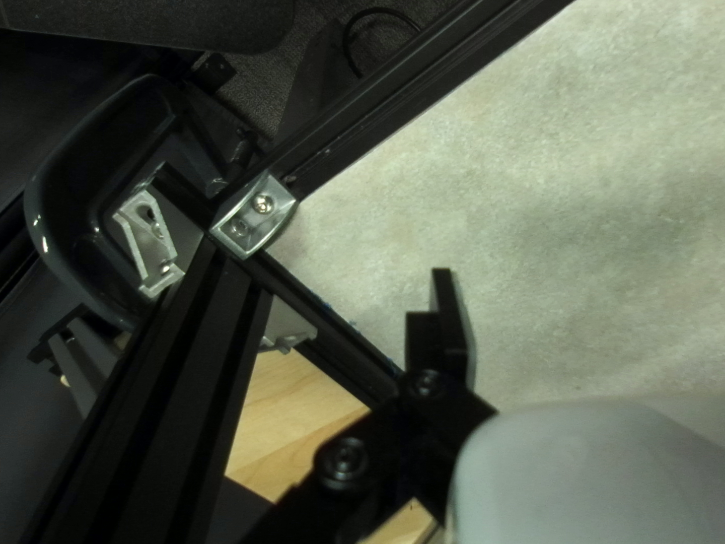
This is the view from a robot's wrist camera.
Does the metal corner bracket at (256, 213) lie farther from the camera than the spot at pixel (305, 370)? Reply YES or NO. Answer: NO
Give me the depth of the spot at pixel (614, 109). Answer: Approx. 204 mm
Which lies at the greater depth: the spot at pixel (62, 178) or the spot at pixel (264, 131)? Answer: The spot at pixel (264, 131)
